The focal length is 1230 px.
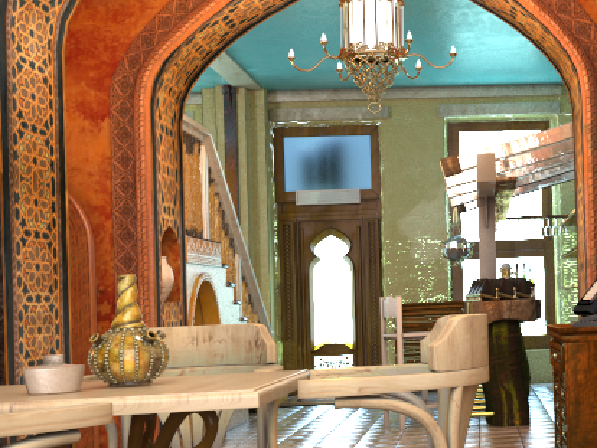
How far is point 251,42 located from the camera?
606 inches

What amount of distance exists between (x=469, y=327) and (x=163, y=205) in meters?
7.66

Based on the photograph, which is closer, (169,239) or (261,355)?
(261,355)

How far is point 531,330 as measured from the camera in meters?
18.0

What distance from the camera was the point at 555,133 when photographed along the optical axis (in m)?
11.6

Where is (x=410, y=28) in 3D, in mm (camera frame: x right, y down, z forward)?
(1251, -2267, 14521)

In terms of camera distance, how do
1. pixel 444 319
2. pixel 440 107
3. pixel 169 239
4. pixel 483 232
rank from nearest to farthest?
pixel 444 319, pixel 169 239, pixel 483 232, pixel 440 107

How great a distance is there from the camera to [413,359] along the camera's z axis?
17.6m

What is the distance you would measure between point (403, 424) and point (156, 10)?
4506 millimetres

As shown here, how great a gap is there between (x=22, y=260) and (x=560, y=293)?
37.5 ft

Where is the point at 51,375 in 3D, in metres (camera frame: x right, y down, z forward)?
(-0.66, 0.43, 3.76)

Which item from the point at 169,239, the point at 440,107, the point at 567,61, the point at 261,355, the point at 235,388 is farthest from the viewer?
the point at 440,107

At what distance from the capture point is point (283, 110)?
732 inches

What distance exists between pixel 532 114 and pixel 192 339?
13.7 meters

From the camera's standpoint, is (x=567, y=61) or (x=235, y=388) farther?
(x=567, y=61)

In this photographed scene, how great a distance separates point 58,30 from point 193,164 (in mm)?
4290

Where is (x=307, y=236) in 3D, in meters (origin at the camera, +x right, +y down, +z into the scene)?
(0.17, 0.20, 18.73)

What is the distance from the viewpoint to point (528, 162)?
42.3 feet

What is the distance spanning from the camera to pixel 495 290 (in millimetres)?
11767

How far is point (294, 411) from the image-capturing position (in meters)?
15.5

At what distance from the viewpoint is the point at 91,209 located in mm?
10881

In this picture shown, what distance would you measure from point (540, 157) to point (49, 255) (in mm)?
6084

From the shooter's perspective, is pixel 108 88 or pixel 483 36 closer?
pixel 108 88
